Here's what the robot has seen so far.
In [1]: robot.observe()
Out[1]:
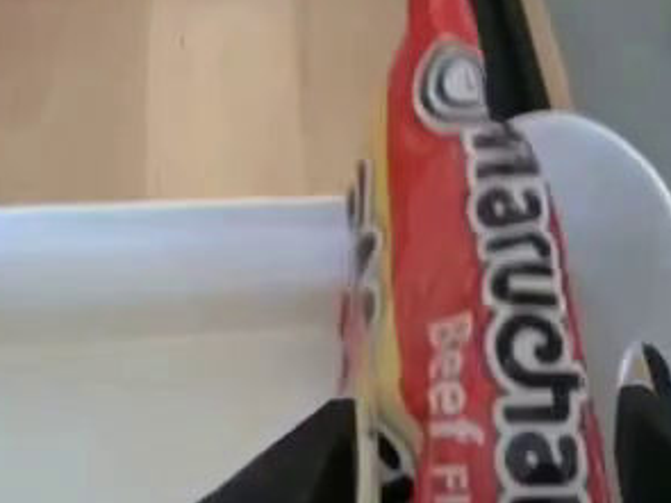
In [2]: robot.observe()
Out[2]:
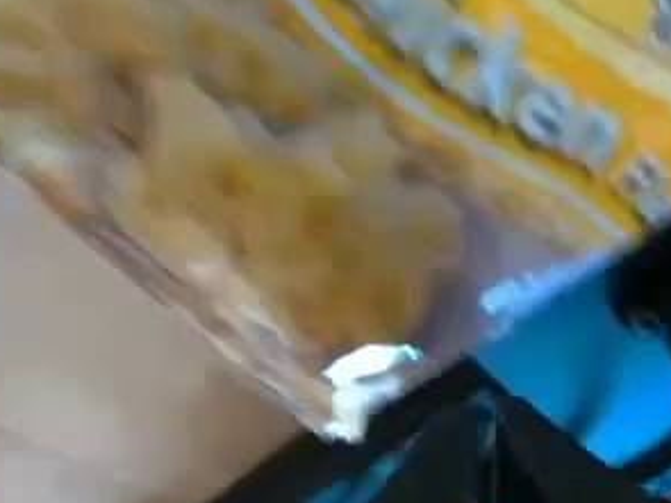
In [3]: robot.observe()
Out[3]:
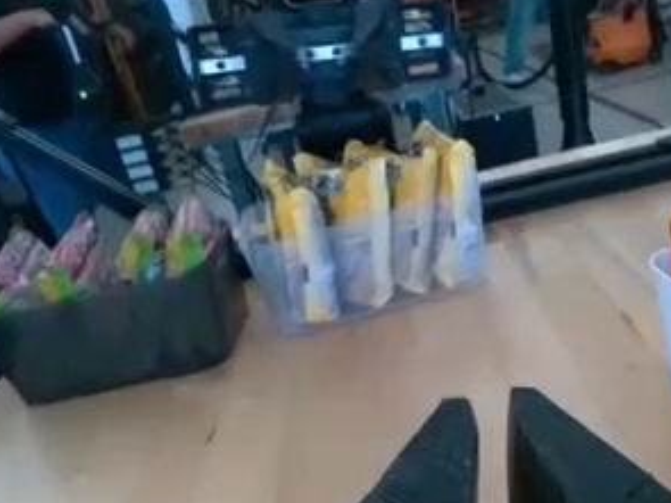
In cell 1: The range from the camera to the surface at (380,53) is 0.244 meters.
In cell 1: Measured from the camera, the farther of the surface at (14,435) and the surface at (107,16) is the surface at (107,16).
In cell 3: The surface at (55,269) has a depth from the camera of 0.557 meters.
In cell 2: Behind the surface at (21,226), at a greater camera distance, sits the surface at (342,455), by 0.036 meters.
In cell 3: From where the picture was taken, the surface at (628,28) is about 4.139 meters away.
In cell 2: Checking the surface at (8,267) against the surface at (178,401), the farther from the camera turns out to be the surface at (178,401).
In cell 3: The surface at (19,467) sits 0.506 meters from the camera.
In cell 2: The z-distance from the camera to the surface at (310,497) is 0.192 meters.
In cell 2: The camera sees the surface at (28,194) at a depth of 0.149 meters.
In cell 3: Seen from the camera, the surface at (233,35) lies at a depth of 0.527 meters.
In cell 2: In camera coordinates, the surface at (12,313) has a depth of 0.163 meters.
